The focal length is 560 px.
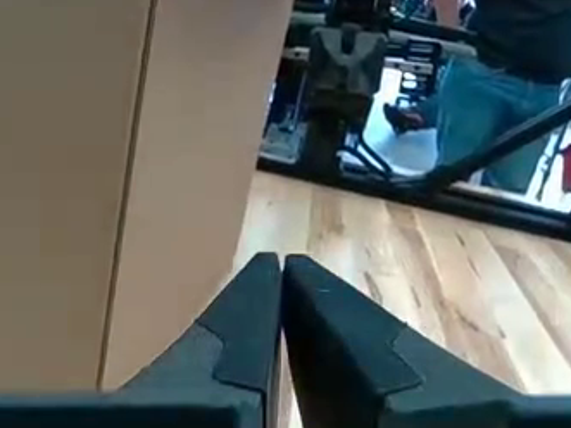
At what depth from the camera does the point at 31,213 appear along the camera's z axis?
0.202 metres

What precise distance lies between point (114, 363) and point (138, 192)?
0.080 meters

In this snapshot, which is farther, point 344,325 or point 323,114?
point 323,114

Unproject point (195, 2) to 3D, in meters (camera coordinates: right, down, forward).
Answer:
(-0.033, -0.077, 0.198)

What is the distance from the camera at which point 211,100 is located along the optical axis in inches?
9.79

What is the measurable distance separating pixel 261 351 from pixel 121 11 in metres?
0.138

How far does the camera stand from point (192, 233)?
287 mm

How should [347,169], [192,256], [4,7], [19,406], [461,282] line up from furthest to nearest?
[347,169] → [461,282] → [192,256] → [4,7] → [19,406]

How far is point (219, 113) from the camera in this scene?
0.269 meters

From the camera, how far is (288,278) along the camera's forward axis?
0.094 m

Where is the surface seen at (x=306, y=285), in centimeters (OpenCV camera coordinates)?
(0.3, 1.1, 9.0)

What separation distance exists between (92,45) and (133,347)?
0.454ft

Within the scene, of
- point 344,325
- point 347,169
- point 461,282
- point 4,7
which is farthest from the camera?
point 347,169

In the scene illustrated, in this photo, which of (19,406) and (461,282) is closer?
(19,406)

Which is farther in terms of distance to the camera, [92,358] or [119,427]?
[92,358]

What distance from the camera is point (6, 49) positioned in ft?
0.591

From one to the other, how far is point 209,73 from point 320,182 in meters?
0.512

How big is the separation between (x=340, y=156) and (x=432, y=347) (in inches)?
26.70

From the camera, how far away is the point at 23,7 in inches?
6.85

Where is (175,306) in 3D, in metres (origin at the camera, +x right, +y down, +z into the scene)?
(-0.059, 0.049, 0.296)

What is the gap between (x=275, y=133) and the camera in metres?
0.741

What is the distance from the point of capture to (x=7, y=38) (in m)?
0.179

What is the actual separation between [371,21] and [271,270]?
52.6 centimetres
